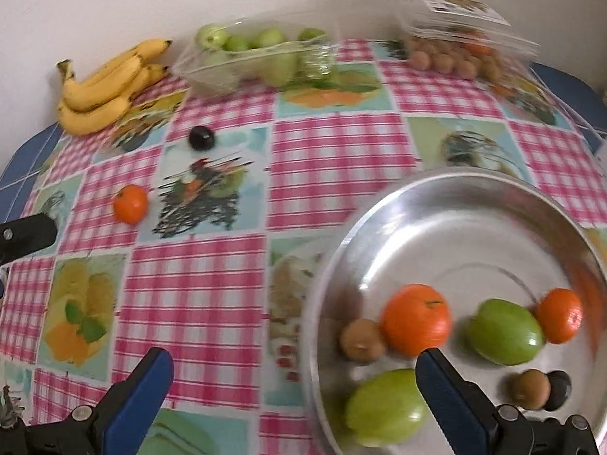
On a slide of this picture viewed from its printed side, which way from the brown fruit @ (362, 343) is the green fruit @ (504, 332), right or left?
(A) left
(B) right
(B) right
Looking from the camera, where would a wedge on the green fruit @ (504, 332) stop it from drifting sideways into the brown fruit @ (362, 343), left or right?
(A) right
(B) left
(B) left
